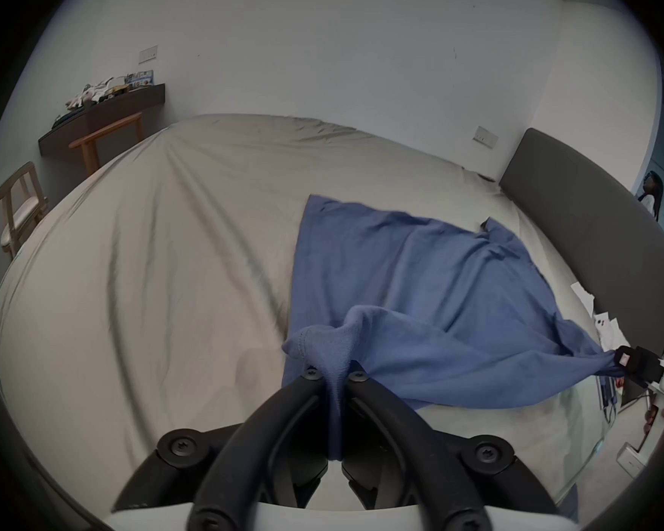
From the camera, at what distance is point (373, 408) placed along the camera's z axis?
0.065m

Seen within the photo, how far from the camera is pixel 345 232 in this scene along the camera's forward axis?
0.348 m

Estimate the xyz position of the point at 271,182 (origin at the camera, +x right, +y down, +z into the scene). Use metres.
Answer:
(-0.135, -0.183, 0.441)

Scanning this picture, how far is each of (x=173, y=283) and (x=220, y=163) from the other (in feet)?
1.260

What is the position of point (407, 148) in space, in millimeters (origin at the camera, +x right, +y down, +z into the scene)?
(399, -630, 998)

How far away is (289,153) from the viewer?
581 mm

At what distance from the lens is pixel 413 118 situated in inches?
37.54

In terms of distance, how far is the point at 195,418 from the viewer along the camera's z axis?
139 mm

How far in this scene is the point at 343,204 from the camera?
404mm

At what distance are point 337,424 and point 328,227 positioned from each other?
0.299 m

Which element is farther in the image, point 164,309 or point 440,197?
point 440,197

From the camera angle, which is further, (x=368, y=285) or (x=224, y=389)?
(x=368, y=285)

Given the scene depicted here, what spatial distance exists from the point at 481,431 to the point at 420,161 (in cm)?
101.4

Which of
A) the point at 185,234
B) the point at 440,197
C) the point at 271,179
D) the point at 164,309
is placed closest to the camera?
the point at 164,309

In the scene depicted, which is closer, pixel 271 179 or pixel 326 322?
pixel 326 322

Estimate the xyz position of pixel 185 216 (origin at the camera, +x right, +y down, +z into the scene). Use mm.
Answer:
(-257, -86, 315)

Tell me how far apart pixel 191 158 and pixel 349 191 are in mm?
463

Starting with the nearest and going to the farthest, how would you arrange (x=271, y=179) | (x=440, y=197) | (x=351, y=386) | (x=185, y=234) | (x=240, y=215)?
(x=351, y=386)
(x=185, y=234)
(x=240, y=215)
(x=271, y=179)
(x=440, y=197)

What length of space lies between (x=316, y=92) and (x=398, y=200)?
2.873 feet

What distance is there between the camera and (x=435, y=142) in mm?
1034

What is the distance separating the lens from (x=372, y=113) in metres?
0.958

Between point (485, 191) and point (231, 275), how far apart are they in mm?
1152

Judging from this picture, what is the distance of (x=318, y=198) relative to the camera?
1.358 feet
